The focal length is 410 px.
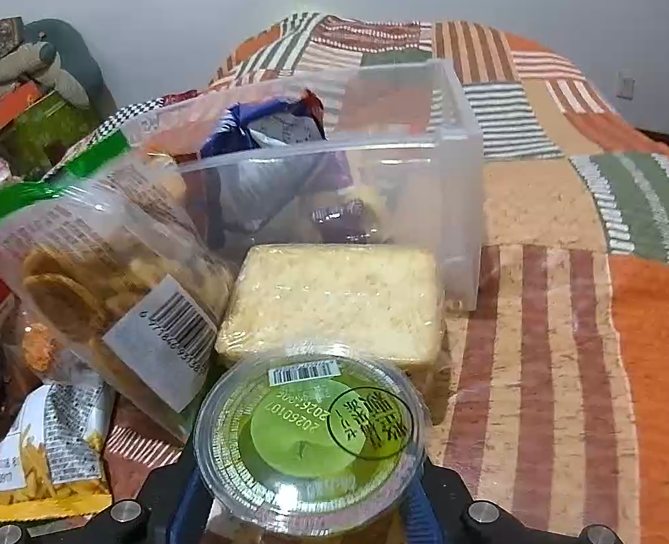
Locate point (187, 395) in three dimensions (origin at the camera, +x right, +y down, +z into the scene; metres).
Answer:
(-0.048, 0.039, 0.123)

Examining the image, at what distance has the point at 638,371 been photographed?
12.5 centimetres

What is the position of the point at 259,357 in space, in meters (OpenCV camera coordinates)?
(-0.021, 0.023, 0.110)

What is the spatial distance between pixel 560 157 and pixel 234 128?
0.221 m

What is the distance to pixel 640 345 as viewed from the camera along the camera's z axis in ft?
0.442

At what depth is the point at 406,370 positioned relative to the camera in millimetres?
116

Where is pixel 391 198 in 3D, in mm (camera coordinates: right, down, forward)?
(20, -26, 144)

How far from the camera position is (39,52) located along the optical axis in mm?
1158

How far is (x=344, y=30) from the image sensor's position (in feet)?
2.017

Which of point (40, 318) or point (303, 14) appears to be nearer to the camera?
point (40, 318)

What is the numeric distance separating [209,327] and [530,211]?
0.167 meters

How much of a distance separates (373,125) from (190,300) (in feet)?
0.678

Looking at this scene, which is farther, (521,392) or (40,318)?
(521,392)

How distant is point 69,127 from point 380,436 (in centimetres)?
174.3

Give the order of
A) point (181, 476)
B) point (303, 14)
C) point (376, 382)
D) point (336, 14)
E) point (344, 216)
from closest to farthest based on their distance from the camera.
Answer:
point (181, 476) < point (376, 382) < point (344, 216) < point (303, 14) < point (336, 14)

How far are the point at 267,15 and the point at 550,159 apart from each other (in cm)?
139.2

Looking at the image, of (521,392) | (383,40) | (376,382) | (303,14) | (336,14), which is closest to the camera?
(376,382)

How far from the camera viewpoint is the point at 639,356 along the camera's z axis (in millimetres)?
131

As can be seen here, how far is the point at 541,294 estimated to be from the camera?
0.169 m

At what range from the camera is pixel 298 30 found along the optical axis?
24.43 inches

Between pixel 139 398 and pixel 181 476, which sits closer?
pixel 181 476

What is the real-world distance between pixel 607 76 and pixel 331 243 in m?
1.707

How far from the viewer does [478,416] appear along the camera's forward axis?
128 millimetres
